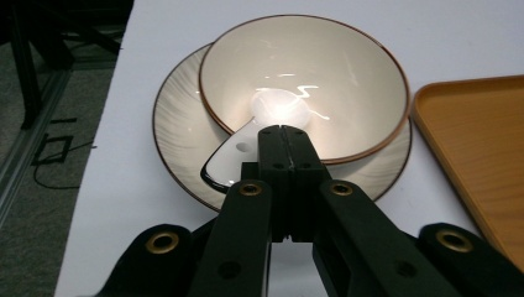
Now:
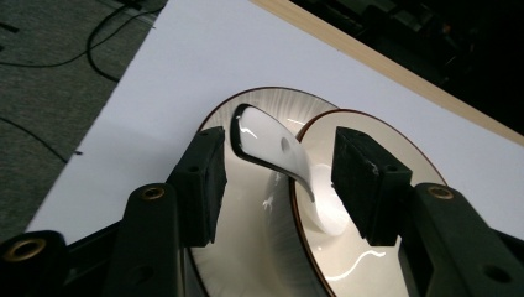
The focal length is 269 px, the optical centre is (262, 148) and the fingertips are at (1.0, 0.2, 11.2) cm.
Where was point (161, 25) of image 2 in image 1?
[126, 44]
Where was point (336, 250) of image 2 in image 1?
[320, 134]
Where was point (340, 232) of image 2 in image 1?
[306, 122]
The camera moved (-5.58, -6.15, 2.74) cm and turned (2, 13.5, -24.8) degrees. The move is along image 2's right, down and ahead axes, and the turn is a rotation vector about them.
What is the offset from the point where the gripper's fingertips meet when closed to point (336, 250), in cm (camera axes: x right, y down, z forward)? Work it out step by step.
Match in image 1: (320, 134)
Lens distortion: small
Corrected for the turn = (320, 134) rotated by (-2, -13.5, 24.8) degrees = (256, 155)
Disparity in y = 155 - 250 = -95 px
Pixels from centre = 155 - 148 = 7 px
Depth = (focal length * move down - pixels from centre * move ahead) / disparity = (269 * (-6.15) - 7 * 2.74) / (-95) = (-1654.35 - 19.18) / (-95) = -1673.53 / (-95) = 17.6 cm
Right of the camera = (x - centre x) * depth / focal length = (336 - 262) * 17.6 / 269 = 4.8 cm
Down from the camera = (y - centre y) * depth / focal length = (250 - 148) * 17.6 / 269 = 6.7 cm
Offset = (right, down, depth) - fingertips = (4.8, 6.7, 17.6) - (1.0, 0.2, 11.2) = (3.8, 6.5, 6.4) cm
Is that point where the fingertips would close? no
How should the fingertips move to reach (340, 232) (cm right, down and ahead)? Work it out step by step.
Match in image 1: (306, 122)
Lens distortion: small
Corrected for the turn = (306, 122) rotated by (-2, -13.5, 24.8) degrees = (249, 139)
Disparity in y = 139 - 232 = -93 px
Pixels from centre = 139 - 148 = -9 px
Depth = (focal length * move down - pixels from centre * move ahead) / disparity = (269 * (-6.15) - (-9) * 2.74) / (-93) = (-1654.35 - (-24.66)) / (-93) = -1629.69 / (-93) = 17.5 cm
Right of the camera = (x - centre x) * depth / focal length = (340 - 262) * 17.5 / 269 = 5.1 cm
Down from the camera = (y - centre y) * depth / focal length = (232 - 148) * 17.5 / 269 = 5.5 cm
Offset = (right, down, depth) - fingertips = (5.1, 5.5, 17.5) - (1.0, 0.2, 11.2) = (4.1, 5.3, 6.3) cm
Is that point where the fingertips would close? no
